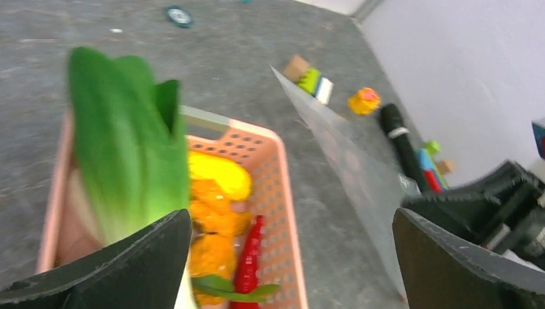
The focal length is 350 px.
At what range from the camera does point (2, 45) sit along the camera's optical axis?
14.56 inches

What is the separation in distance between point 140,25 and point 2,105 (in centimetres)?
20.6

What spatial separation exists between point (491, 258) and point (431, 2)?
34.85 inches

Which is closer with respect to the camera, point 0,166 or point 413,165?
point 0,166

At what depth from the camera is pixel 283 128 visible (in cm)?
54.8

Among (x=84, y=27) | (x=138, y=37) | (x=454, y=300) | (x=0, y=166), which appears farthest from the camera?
(x=138, y=37)

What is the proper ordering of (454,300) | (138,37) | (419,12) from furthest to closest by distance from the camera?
(419,12) > (138,37) > (454,300)

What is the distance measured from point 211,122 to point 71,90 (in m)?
0.135

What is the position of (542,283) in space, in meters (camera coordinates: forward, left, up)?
(0.065, -0.054, -0.026)

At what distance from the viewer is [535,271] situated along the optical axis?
0.246 ft

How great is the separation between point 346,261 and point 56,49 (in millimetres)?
441

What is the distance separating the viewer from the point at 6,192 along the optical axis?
309 millimetres

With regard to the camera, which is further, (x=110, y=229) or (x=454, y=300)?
(x=110, y=229)

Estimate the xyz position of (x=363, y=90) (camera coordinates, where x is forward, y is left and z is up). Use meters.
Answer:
(0.690, -0.181, 0.126)

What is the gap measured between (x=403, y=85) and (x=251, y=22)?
0.450 meters

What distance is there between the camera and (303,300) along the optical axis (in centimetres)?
32.0

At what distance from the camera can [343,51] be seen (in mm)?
792

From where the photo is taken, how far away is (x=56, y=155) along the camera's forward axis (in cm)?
34.5

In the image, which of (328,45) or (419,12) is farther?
(419,12)

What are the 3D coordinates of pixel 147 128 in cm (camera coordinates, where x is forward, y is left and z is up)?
(23.8, 8.2, 1.7)

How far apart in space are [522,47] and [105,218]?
0.809 metres

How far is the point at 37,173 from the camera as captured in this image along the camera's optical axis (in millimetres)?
329

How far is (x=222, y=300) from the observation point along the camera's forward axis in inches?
13.74
